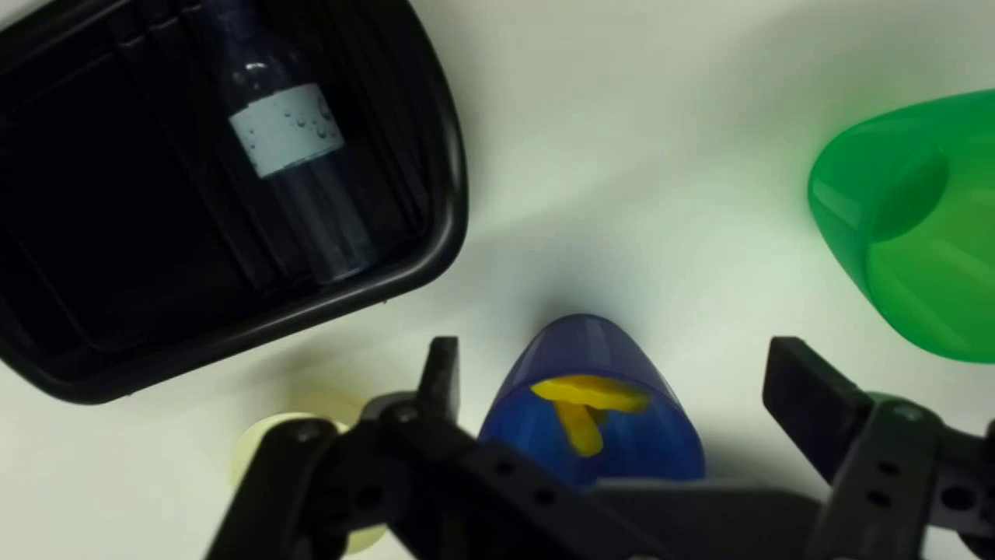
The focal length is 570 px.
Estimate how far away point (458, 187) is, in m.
0.224
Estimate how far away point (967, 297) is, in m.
0.188
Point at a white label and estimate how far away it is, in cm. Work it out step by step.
Position in the image: (288, 127)
Edges: (243, 148), (330, 109)
Span in the image = √((330 - 243)² + (148 - 109)²) = 95 px
Real span ≈ 3.6 cm
Depth = focal length × real span / span in the image = 570 × 3.6 / 95 = 21.6 cm
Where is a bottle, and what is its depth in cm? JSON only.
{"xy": [319, 210], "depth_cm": 23.0}
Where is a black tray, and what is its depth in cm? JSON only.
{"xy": [102, 218], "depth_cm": 27.2}
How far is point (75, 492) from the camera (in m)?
0.339
